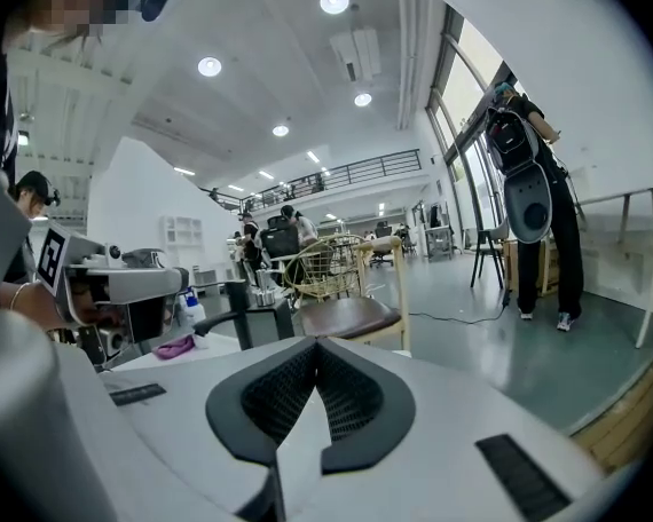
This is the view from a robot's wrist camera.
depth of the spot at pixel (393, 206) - 6.76 m
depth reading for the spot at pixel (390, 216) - 6.90 m
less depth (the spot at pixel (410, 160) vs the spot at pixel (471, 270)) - The spot at pixel (471, 270)
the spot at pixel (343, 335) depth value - 0.51 m
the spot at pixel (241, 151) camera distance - 5.88 m
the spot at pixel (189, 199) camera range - 3.23 m
